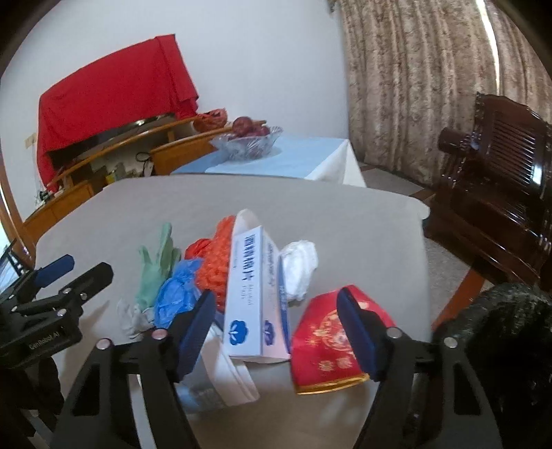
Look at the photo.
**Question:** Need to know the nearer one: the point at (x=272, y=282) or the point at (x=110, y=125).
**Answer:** The point at (x=272, y=282).

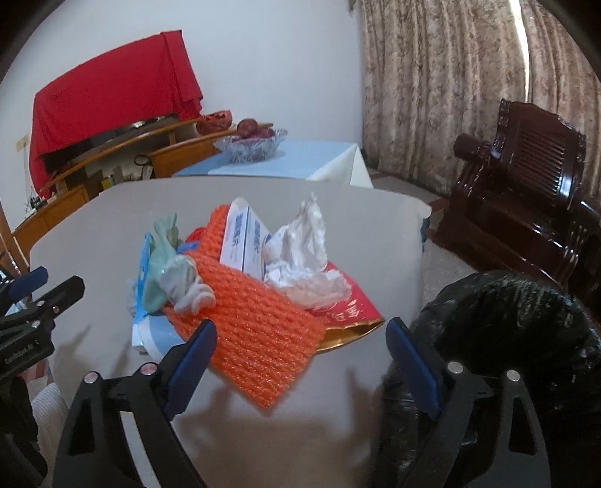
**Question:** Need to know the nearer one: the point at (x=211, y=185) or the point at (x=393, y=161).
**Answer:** The point at (x=211, y=185).

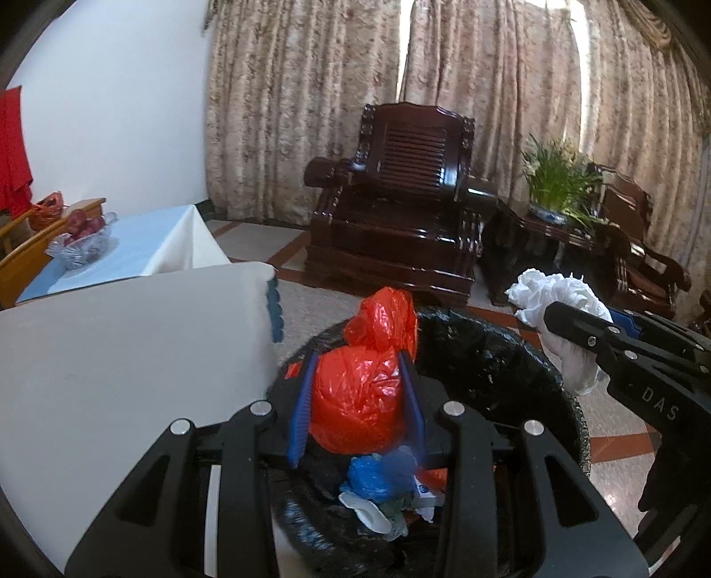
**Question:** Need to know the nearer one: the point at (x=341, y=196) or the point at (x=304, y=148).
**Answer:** The point at (x=341, y=196).

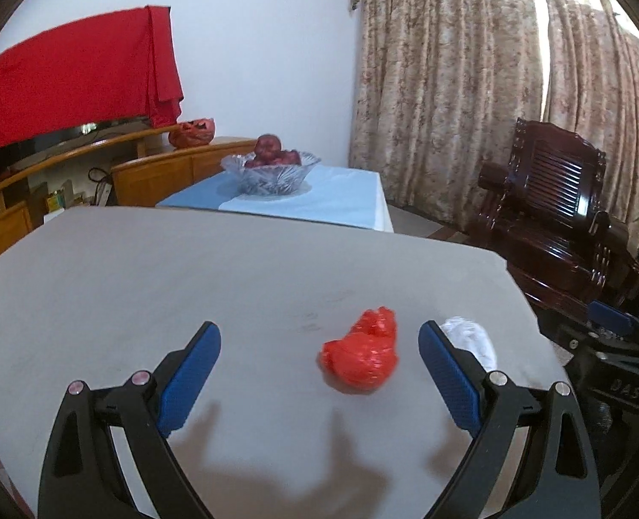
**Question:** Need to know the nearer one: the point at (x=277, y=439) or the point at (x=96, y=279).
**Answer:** The point at (x=277, y=439).

